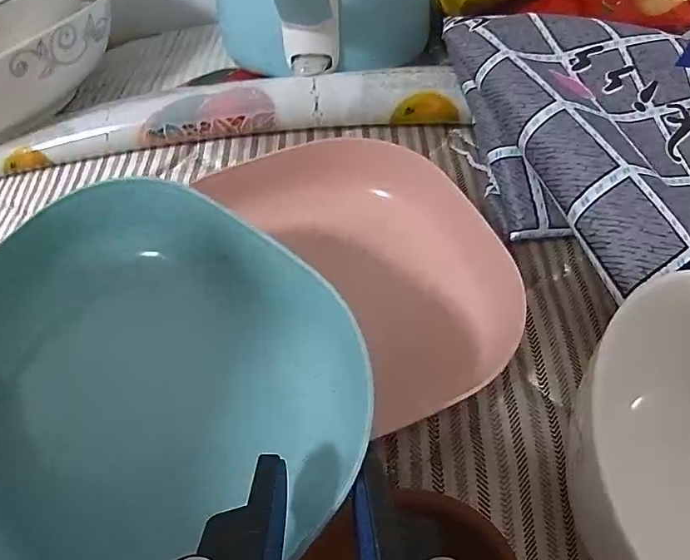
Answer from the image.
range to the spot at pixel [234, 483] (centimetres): 13.9
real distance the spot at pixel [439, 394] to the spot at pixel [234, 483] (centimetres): 8.5
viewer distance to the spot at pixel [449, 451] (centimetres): 17.4
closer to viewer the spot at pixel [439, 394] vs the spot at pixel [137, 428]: spot at pixel [137, 428]
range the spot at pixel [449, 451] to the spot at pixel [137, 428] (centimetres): 10.8
